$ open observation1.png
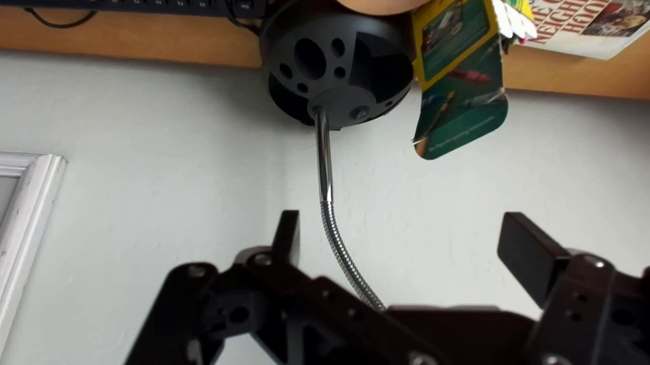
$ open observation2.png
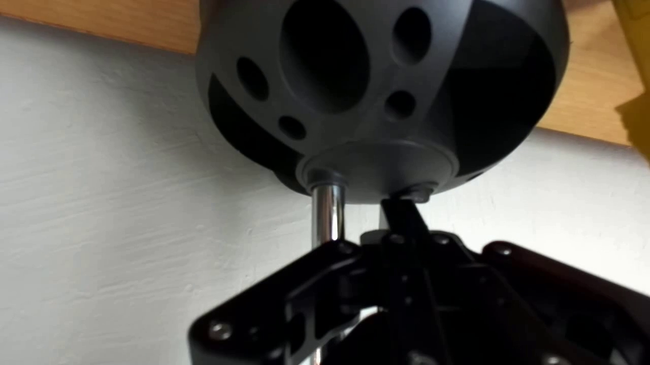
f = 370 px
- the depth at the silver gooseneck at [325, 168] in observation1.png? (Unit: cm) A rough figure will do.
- 35 cm
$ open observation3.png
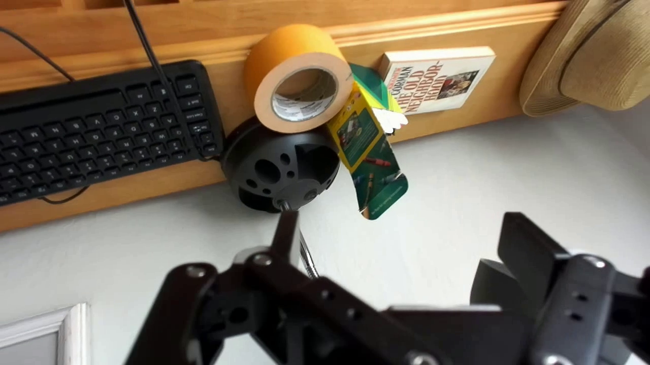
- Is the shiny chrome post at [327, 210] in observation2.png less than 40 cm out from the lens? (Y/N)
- Y
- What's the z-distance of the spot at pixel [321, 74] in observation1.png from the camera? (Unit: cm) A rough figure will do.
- 35 cm
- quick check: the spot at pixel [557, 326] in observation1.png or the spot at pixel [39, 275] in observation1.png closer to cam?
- the spot at pixel [557, 326] in observation1.png
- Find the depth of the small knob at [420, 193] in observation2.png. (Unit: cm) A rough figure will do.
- 16 cm
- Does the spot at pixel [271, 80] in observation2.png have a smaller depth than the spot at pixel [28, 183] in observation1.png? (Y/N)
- Y
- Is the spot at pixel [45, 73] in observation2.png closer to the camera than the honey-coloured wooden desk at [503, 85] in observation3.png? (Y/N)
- Y
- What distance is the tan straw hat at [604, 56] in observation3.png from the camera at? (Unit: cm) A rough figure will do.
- 55 cm
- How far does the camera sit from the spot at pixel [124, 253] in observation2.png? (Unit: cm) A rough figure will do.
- 21 cm
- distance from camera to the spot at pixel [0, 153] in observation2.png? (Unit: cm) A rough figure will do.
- 21 cm
